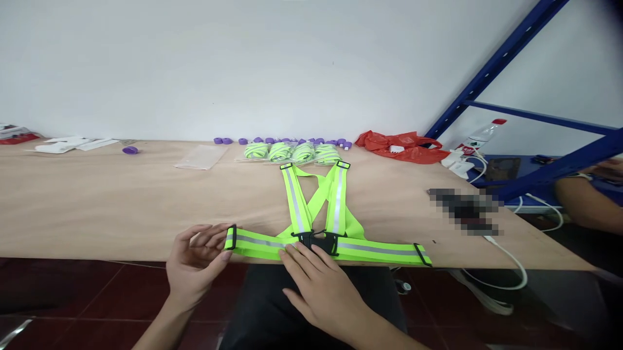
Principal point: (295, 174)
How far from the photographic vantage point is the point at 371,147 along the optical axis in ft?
2.12

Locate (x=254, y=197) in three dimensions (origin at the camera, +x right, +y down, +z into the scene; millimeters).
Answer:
(-114, 87, 422)

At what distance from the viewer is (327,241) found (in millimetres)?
301

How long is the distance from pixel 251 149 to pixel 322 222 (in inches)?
16.79

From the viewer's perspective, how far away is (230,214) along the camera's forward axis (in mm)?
372

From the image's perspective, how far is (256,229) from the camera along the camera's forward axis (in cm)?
33.2

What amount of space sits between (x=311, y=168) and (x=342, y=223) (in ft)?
0.88

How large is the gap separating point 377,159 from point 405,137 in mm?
241

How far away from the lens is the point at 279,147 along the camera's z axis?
0.59 metres

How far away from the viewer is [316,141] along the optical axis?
0.66 meters

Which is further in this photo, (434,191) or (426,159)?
(426,159)

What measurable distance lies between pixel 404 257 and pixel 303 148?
484 millimetres

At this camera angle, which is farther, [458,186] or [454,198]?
[458,186]

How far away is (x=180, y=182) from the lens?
466mm

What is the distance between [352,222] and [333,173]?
20.9 centimetres

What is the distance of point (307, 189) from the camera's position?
17.65 inches

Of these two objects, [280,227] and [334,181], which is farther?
[334,181]

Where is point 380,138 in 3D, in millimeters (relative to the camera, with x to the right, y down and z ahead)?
(364, -197, 642)

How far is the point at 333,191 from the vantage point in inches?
16.60

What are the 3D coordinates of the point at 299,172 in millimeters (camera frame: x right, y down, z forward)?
(17, -3, 501)

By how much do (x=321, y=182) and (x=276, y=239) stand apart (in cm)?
23.0

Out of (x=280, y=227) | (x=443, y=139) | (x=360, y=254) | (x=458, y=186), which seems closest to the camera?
(x=360, y=254)

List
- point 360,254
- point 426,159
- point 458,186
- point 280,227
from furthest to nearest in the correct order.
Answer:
1. point 426,159
2. point 458,186
3. point 280,227
4. point 360,254
